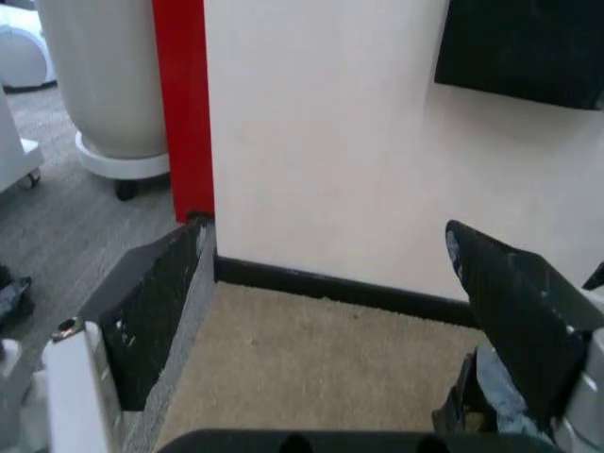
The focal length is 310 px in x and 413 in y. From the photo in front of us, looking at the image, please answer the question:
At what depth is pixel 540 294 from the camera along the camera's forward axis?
81mm

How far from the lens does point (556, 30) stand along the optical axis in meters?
0.431

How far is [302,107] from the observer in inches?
22.12

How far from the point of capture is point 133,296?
0.078 meters

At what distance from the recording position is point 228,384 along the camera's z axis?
1.910 ft

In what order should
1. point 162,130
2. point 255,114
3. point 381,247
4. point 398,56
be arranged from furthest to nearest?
point 162,130 > point 381,247 > point 255,114 > point 398,56

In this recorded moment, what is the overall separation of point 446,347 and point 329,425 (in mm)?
322

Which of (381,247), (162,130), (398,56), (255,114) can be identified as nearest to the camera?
(398,56)

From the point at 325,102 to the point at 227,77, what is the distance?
7.10 inches

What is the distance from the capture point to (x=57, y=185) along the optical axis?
958mm

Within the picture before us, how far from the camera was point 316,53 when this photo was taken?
0.519 m

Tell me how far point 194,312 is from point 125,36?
1.748 ft

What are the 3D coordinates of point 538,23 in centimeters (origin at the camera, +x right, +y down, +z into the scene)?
(33.9, -22.0, 43.1)

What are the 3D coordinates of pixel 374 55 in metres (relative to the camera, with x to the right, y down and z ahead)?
(0.124, -0.218, 0.509)

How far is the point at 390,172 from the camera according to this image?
23.45 inches

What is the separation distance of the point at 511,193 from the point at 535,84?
0.574 feet

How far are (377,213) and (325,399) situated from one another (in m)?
0.297

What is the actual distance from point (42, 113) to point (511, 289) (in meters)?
1.730

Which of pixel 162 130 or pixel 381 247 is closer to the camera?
pixel 381 247

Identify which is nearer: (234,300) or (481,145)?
(481,145)

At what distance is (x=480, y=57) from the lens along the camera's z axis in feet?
1.520

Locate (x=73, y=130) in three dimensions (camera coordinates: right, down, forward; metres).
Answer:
(-0.924, -0.301, 1.226)
